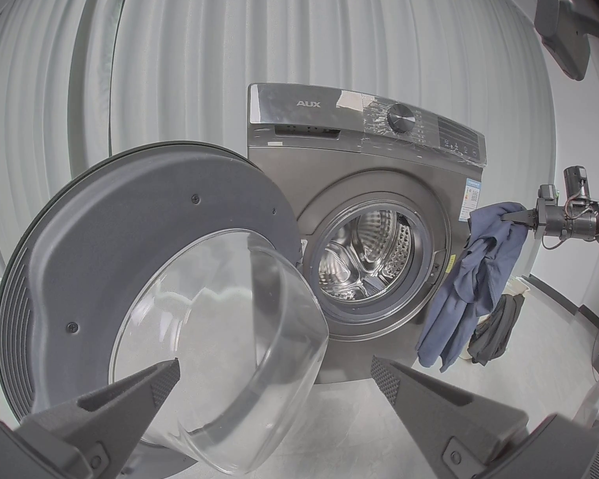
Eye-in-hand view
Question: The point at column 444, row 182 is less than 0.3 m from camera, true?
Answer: no

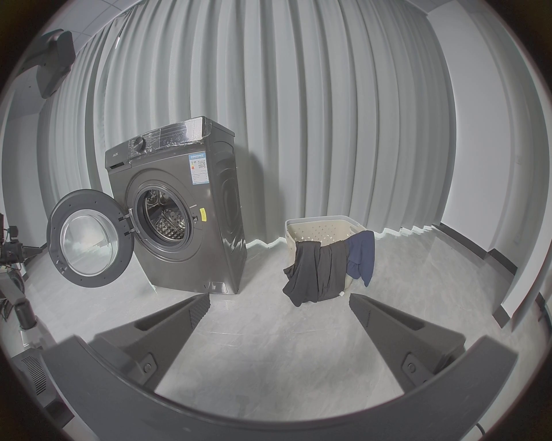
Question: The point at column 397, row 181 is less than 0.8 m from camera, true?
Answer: no

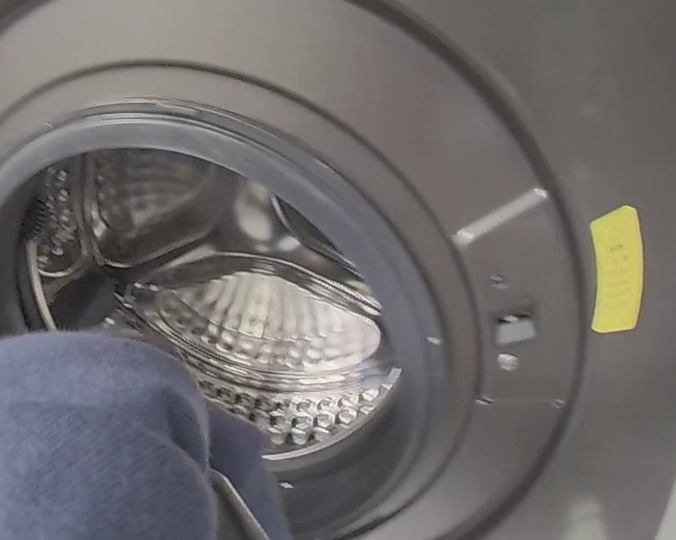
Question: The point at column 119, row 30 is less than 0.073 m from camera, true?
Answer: no

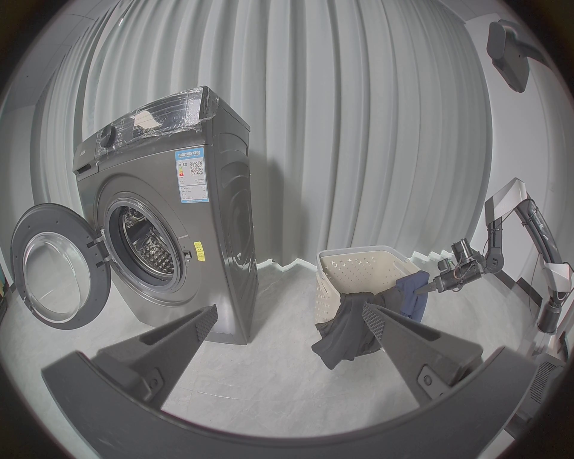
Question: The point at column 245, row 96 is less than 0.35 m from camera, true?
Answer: no

